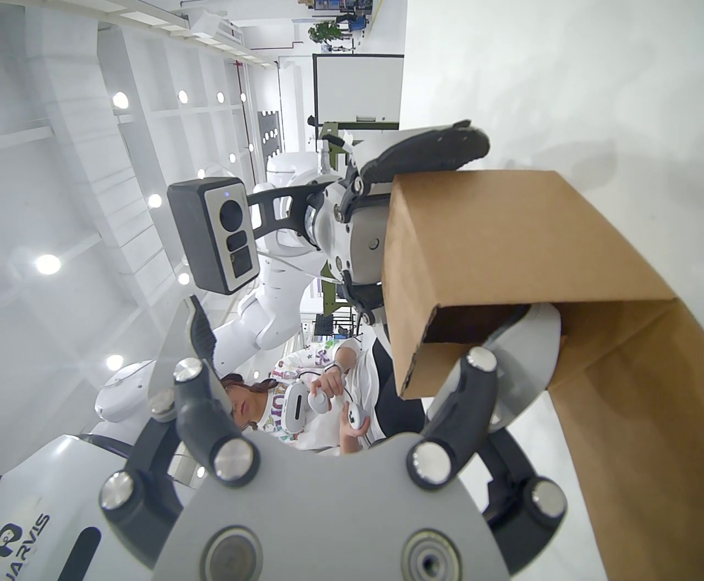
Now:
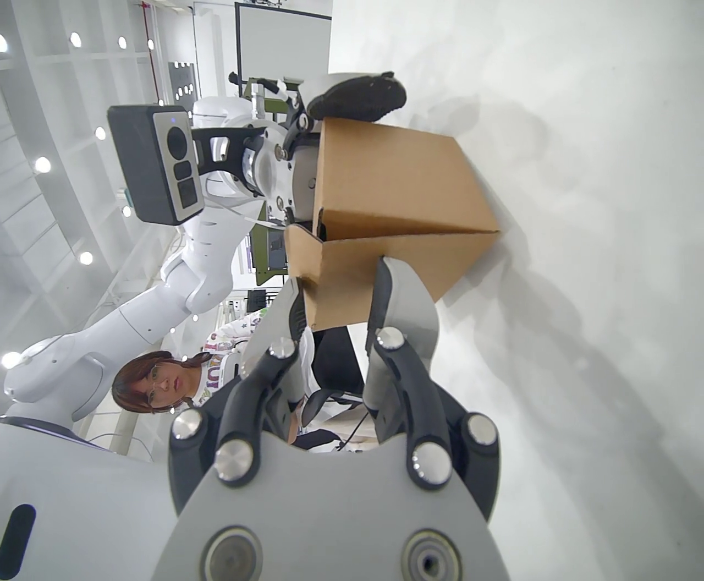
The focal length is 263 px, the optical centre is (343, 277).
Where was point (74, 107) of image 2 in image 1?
[182, 153]
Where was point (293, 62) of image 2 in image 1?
[368, 101]
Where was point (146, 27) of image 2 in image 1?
[239, 82]
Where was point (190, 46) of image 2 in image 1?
[275, 96]
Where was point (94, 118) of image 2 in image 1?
[197, 162]
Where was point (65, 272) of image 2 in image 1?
[166, 289]
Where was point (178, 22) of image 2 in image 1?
[265, 75]
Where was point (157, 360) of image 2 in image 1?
[228, 383]
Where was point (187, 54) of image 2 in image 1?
[273, 103]
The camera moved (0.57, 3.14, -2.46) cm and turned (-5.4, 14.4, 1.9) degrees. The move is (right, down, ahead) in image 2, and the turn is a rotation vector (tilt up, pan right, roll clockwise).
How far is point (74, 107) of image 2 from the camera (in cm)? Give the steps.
Same point in image 1: (182, 153)
Lens distortion: too large to triangulate
Depth: about 380.6 cm
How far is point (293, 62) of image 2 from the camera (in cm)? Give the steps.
Same point in image 1: (368, 101)
Lens distortion: too large to triangulate
Depth: about 127.4 cm
